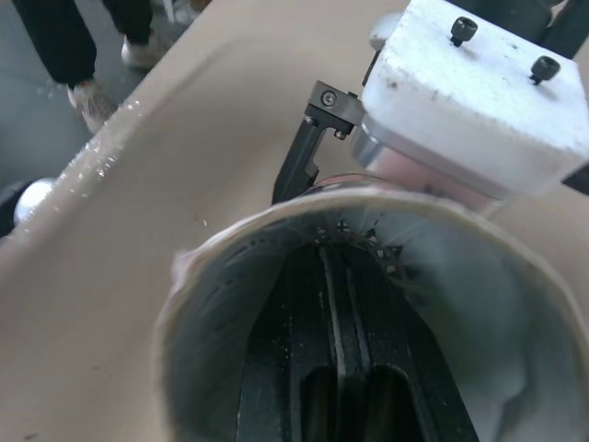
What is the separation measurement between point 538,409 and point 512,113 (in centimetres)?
5.5

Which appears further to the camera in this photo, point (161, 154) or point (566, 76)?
point (161, 154)

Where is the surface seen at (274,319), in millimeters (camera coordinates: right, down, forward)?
(-4, 17, 63)

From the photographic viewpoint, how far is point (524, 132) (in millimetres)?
61

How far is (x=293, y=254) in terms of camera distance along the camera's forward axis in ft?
0.246

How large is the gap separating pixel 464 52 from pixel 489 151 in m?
0.024

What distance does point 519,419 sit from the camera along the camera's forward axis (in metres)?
0.069

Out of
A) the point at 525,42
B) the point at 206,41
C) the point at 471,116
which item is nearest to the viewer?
the point at 471,116

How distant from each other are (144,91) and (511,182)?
0.777ft

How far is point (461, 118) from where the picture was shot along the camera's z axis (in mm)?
62

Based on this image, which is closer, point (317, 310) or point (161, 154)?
point (317, 310)

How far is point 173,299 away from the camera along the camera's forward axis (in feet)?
0.208

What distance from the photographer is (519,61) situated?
0.250 feet

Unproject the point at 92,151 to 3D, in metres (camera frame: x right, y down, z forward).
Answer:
(-0.121, -0.041, 0.214)

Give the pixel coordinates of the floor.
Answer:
(23,121)

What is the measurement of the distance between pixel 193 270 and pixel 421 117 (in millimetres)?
49

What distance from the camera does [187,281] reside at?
6.5cm

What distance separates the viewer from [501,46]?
3.10 inches
